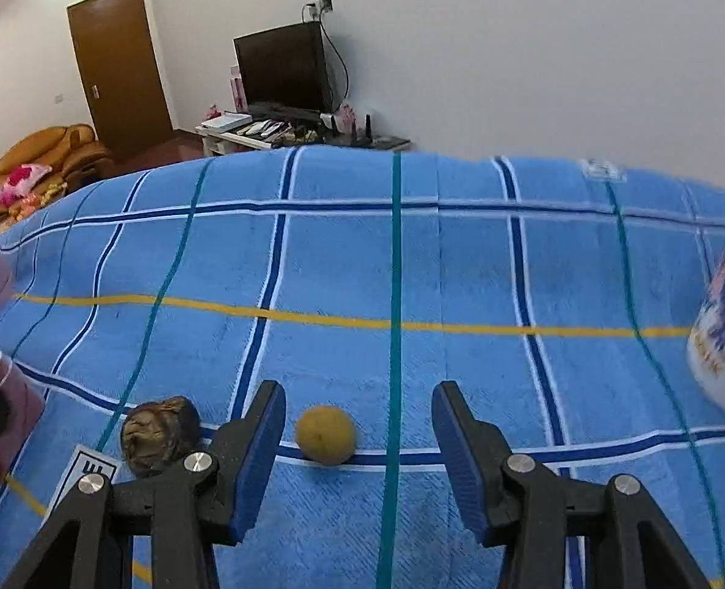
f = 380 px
Length of the straight line joining the spot at pixel [639, 473] and the spot at pixel [165, 74]? Measure in centimeters. Leave out the unit. -> 457.9
How far is the spot at pixel [451, 312] from me, looking through this camera? Measure in centimeters. Leave out the unit. -> 20.9
How distant is the spot at pixel [511, 115] from the spot at pixel [380, 404]? Measure in centimeters. Leave out the unit. -> 119.1
